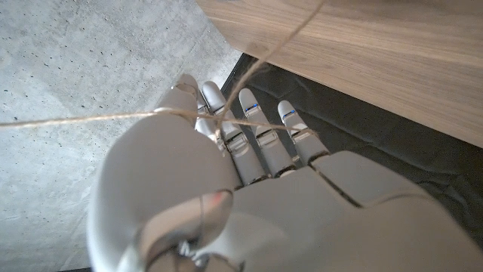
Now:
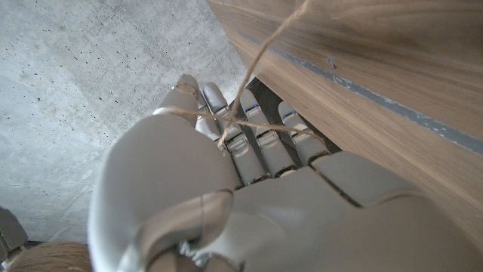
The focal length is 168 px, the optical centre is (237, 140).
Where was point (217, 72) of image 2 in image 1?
[202, 56]
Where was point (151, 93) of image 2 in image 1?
[136, 91]
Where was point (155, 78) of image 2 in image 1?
[137, 73]
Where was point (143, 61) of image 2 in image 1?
[121, 56]
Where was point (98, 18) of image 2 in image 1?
[61, 15]
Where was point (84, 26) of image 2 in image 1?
[47, 27]
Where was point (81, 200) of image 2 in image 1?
[86, 220]
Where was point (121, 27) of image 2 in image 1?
[89, 21]
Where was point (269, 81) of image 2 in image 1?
[258, 48]
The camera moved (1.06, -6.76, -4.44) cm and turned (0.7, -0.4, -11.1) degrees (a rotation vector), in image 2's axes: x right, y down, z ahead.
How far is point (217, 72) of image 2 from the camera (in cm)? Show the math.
In image 1: (202, 56)
Lens distortion: small, but non-square pixels can throw off triangulation
Depth by eye ≈ 86.2 cm
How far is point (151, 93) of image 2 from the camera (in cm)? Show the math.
In image 1: (136, 91)
Lens distortion: small
Corrected for the turn = (136, 91) rotated by (-0.7, 0.4, 11.1) degrees = (149, 75)
Disparity in y = 75 - 93 = -18 px
Pixels from centre = 75 - 140 = -65 px
Depth = (focal length × move down - pixels from centre × move ahead) / disparity = (168 × (-6.76) - (-65) × (-4.44)) / (-18) = (-1135.68 - 288.6) / (-18) = -1424.28 / (-18) = 79.1 cm
